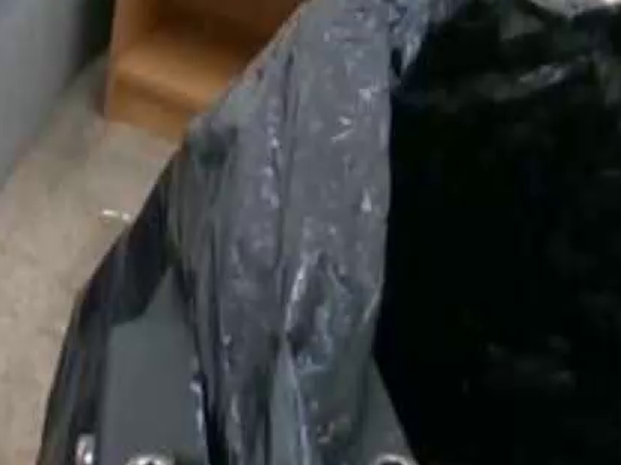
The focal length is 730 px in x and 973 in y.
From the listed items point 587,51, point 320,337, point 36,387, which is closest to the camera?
point 320,337

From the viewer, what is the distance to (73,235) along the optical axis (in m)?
0.863

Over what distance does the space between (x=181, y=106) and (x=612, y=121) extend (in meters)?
0.920

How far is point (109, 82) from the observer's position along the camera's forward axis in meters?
1.067

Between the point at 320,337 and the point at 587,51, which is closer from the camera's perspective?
the point at 320,337

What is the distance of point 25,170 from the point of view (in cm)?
91.9

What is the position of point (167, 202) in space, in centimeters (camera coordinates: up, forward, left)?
(0.4, 13.7, 2.8)

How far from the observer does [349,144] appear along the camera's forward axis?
0.121m

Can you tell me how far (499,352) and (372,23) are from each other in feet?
0.385

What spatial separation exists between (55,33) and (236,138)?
0.931 metres

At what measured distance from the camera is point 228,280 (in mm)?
108

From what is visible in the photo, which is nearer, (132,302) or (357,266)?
(357,266)

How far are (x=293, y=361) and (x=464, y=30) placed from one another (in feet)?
0.338

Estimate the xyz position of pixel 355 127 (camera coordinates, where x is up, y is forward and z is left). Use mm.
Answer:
(13, 123, -7)

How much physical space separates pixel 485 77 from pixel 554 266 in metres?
0.052

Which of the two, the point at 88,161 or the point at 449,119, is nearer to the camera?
the point at 449,119

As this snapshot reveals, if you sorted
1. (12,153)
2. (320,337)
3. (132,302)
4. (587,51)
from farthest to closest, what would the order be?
1. (12,153)
2. (587,51)
3. (132,302)
4. (320,337)

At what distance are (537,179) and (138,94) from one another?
93.8cm

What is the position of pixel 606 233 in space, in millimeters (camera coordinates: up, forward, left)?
(-1, 217, -78)

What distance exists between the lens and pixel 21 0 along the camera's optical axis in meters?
0.844

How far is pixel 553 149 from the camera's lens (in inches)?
8.04

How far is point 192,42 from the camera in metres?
1.199

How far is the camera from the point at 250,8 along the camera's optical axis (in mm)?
1322
